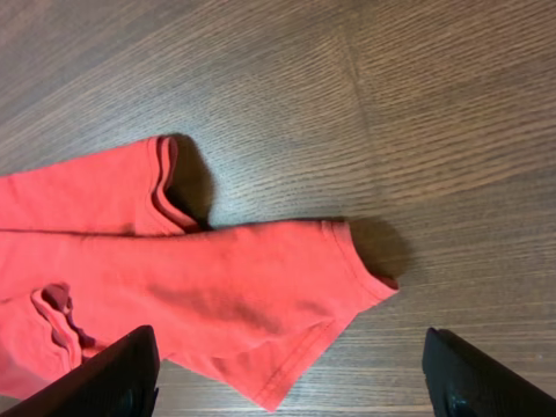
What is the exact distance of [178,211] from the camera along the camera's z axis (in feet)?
0.849

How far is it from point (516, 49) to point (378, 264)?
0.127 m

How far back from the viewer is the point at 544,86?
0.534 feet

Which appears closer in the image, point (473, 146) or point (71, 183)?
point (473, 146)

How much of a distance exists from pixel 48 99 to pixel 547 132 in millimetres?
337

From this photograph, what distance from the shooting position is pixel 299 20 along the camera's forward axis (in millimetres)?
206

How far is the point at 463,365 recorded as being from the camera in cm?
7.3

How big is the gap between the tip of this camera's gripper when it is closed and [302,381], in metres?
0.177

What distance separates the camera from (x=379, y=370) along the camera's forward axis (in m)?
0.225

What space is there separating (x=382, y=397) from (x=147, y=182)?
210mm

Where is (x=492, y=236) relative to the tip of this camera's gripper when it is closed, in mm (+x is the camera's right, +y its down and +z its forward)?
(104, -20, 89)

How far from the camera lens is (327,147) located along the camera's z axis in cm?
21.2

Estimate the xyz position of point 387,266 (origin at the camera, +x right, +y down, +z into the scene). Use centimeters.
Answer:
(6.3, 3.3, 21.1)

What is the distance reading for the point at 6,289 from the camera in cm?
35.6

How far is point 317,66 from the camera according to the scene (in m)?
0.206

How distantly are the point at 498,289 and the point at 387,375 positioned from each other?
0.084 m

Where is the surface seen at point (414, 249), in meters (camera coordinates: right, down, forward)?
(0.075, 0.023, 0.202)

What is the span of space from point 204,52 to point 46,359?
0.304 meters

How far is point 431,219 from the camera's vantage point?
19.5cm

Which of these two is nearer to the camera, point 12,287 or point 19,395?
point 12,287

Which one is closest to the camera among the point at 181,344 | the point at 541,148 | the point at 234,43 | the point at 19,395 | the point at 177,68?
the point at 541,148

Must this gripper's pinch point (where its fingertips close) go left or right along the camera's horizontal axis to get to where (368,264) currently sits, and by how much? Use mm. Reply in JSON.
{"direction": "right", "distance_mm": 48}

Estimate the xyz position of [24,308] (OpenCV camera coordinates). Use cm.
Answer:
(-22.2, 8.8, 34.1)

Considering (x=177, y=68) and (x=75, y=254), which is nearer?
(x=177, y=68)

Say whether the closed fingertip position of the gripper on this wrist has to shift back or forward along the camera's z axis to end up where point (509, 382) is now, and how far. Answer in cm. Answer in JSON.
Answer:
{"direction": "back", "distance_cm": 3.2}

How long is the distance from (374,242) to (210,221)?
0.365ft

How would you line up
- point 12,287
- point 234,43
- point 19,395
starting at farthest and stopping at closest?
point 19,395 → point 12,287 → point 234,43
